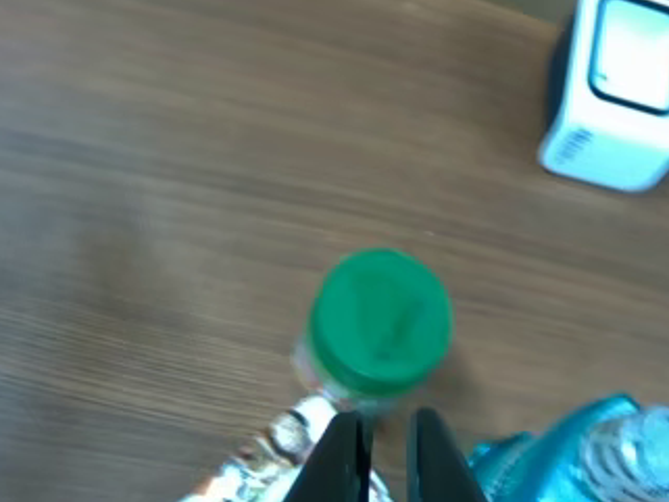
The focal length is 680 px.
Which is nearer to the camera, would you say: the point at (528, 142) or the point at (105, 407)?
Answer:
point at (105, 407)
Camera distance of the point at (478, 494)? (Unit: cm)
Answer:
7.0
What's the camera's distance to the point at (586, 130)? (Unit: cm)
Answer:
43.6
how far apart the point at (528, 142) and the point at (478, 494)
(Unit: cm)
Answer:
45.4
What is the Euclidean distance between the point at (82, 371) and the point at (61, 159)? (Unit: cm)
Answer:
13.4
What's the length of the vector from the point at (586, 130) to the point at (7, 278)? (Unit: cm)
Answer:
36.2
